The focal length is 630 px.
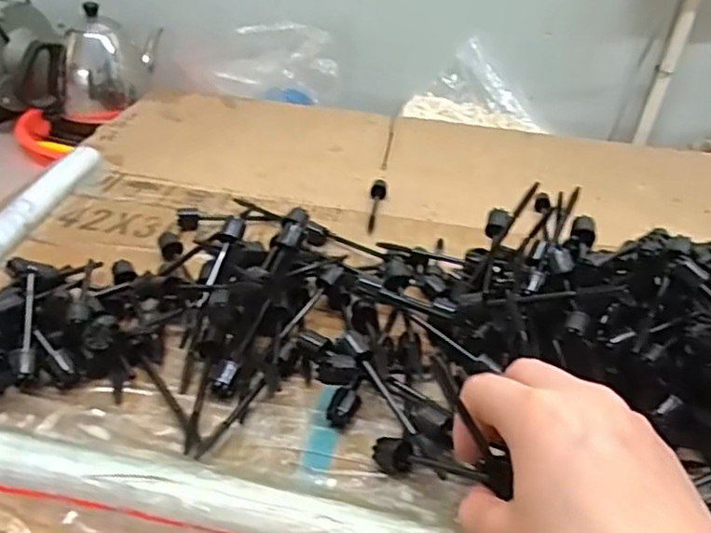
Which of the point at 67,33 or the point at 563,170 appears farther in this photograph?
the point at 67,33

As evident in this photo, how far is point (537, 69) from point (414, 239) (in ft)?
2.009

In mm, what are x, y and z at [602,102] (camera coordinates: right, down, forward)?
(369, -244, 936)

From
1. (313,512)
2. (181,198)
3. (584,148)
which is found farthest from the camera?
(584,148)

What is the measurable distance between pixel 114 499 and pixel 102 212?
0.278m

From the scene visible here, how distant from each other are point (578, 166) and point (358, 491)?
1.645 feet

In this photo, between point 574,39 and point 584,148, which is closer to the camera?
point 584,148

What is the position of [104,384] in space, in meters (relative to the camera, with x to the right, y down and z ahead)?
(-0.131, 0.062, 0.334)

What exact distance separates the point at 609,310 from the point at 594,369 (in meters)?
0.039

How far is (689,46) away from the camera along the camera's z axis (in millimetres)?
862

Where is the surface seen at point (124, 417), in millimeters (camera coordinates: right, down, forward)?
(-115, 75, 317)

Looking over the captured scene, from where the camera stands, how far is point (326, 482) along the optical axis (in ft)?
0.956

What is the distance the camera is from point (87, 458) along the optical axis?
0.922 ft

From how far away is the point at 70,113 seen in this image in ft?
3.001

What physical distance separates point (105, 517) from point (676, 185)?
618mm

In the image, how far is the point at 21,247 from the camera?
1.413 ft

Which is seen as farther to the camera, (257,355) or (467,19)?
(467,19)

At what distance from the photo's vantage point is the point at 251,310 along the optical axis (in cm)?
36.7

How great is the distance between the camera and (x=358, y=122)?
74.3 centimetres

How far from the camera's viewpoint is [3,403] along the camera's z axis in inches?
12.29

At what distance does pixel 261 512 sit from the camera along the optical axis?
259mm

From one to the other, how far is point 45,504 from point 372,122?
57.3 centimetres

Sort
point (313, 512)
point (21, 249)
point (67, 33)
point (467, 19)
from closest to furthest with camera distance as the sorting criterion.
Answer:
point (313, 512) < point (21, 249) < point (67, 33) < point (467, 19)
